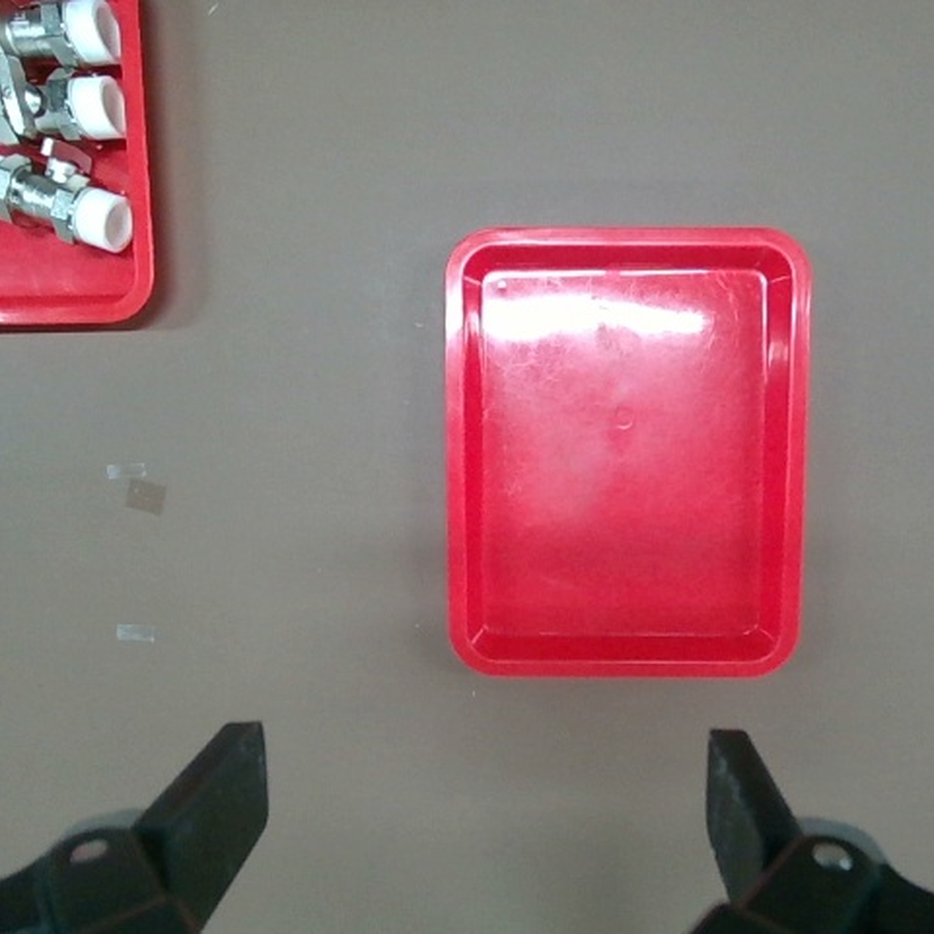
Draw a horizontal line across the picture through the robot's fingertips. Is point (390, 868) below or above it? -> Below
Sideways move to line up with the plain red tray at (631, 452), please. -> Right by 0.082 m
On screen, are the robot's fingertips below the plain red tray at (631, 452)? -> Yes
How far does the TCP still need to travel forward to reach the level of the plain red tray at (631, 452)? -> Around 0.422 m
